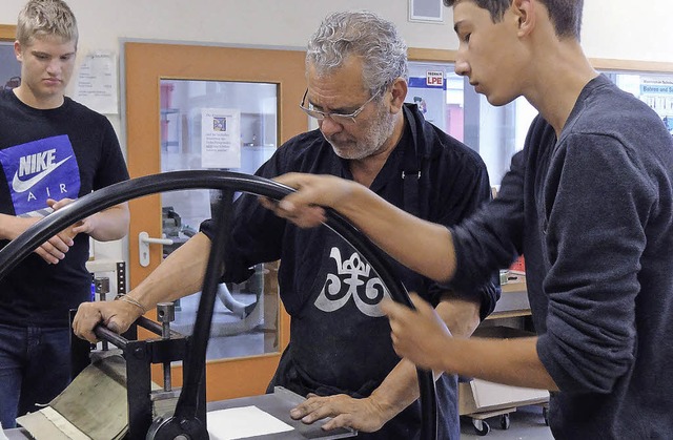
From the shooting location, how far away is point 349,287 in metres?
1.53

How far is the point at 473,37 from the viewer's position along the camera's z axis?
107 centimetres

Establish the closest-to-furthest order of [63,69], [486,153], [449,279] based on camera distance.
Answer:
[449,279] → [63,69] → [486,153]

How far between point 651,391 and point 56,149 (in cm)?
160

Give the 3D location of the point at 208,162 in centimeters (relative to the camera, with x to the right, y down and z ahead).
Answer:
(-58, -26, 372)

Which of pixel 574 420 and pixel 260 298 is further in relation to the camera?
pixel 260 298

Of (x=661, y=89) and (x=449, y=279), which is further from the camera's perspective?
(x=661, y=89)

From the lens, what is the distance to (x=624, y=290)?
933 mm

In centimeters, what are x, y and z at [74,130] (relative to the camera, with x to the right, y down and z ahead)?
(-68, -23, 213)

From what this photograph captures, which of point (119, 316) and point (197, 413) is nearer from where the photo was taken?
point (197, 413)

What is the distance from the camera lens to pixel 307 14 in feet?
12.7

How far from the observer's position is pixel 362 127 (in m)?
1.52

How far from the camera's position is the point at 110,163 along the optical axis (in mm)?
2186

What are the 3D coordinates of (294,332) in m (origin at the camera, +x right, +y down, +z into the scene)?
(-0.08, 0.22, 1.62)

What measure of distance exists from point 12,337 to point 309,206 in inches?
47.2

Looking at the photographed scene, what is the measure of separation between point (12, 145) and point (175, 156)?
1586 mm

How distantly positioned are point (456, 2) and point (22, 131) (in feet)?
4.48

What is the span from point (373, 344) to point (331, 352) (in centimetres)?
8

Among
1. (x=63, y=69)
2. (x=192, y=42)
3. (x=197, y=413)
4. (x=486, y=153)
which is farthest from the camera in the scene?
(x=486, y=153)

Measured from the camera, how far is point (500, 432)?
373 centimetres

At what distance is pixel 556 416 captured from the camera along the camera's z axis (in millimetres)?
1100

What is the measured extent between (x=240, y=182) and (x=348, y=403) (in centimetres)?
49

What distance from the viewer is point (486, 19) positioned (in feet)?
3.45
